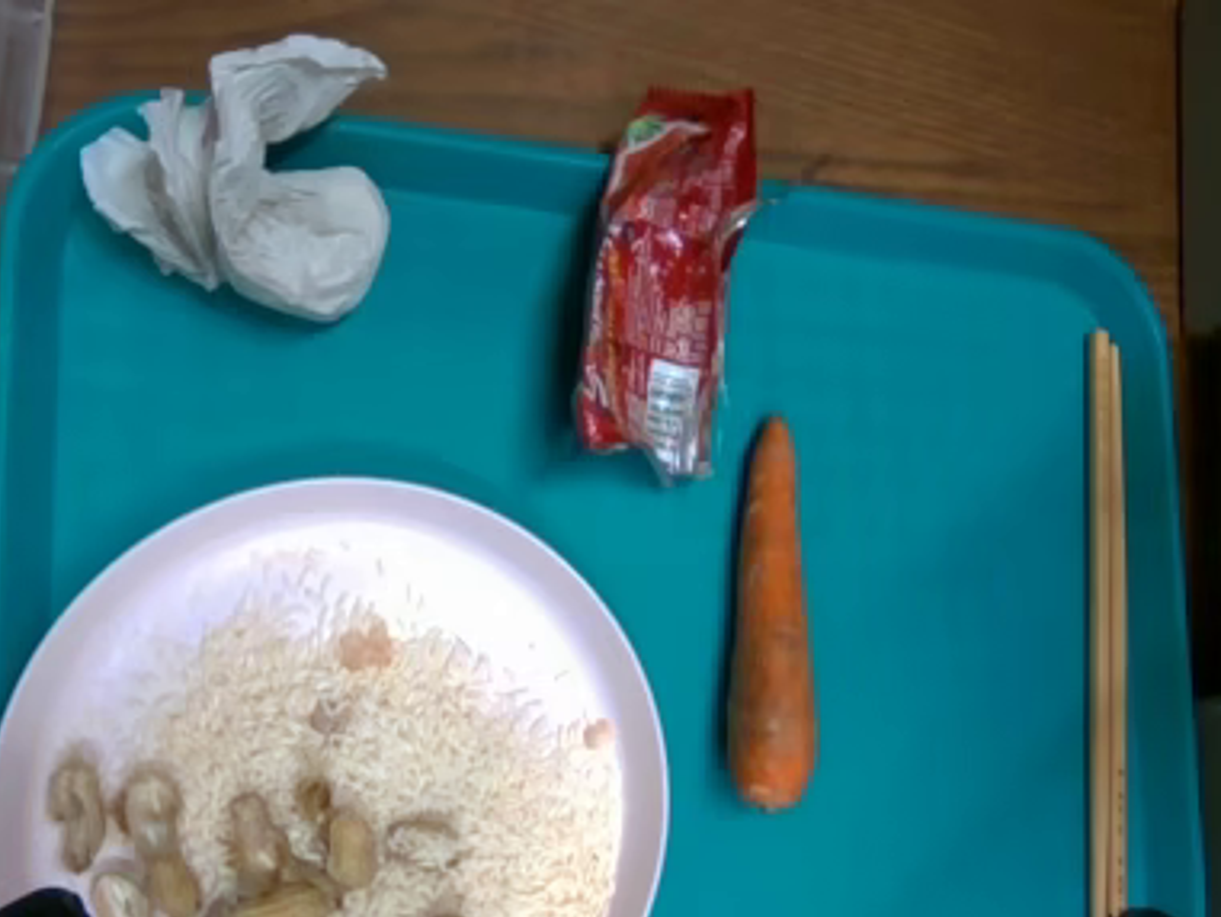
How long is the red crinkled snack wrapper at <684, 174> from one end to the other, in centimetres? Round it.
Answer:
Roughly 12 cm.
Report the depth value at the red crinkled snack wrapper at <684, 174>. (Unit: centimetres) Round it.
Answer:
Approximately 34 cm.
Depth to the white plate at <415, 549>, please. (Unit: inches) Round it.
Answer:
Close to 12 in.
